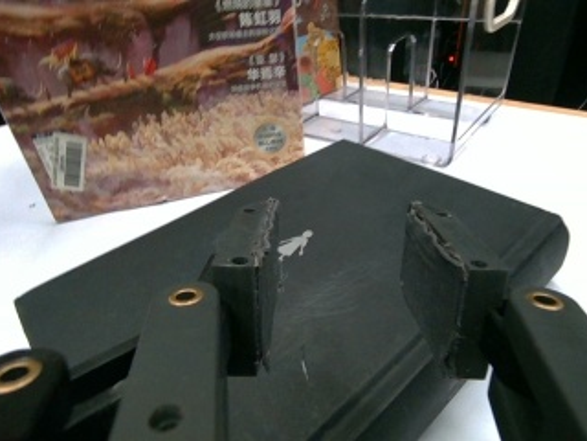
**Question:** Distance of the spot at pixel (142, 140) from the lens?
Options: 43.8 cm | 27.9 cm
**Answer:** 27.9 cm

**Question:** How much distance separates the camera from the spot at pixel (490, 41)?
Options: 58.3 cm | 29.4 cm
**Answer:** 29.4 cm

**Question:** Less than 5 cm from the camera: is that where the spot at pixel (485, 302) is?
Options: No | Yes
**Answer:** No

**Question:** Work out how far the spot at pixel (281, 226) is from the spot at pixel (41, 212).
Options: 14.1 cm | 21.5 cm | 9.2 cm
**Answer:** 21.5 cm

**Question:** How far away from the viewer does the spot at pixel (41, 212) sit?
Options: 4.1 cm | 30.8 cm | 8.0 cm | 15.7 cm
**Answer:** 30.8 cm

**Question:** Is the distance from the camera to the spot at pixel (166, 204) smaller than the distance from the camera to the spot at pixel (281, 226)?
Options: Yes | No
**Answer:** No

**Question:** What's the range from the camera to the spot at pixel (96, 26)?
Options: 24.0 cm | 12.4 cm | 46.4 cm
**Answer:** 24.0 cm

